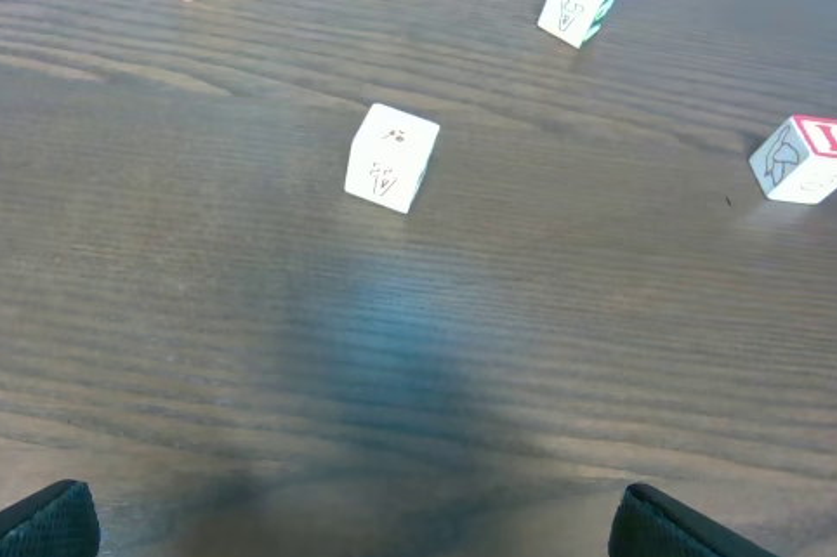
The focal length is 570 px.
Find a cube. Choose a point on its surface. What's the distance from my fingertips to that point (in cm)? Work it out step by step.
Where the fingertips would meet: at (345, 512), depth ≈ 9.5 cm
Cube: at (810, 155), depth ≈ 26.7 cm
Forward = object depth - fingertip depth = 26.7 - 9.5 = 17.2 cm
Right of the fingertips ≈ 22.1 cm
Down from the fingertips ≈ -10.9 cm
Straight-line distance = sqrt(forward^2 + right^2 + down^2) = sqrt(17.2^2 + 22.1^2 + (-10.9)^2) = 30.1 cm
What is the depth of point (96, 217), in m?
0.23
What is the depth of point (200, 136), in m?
0.26
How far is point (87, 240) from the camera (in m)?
0.22
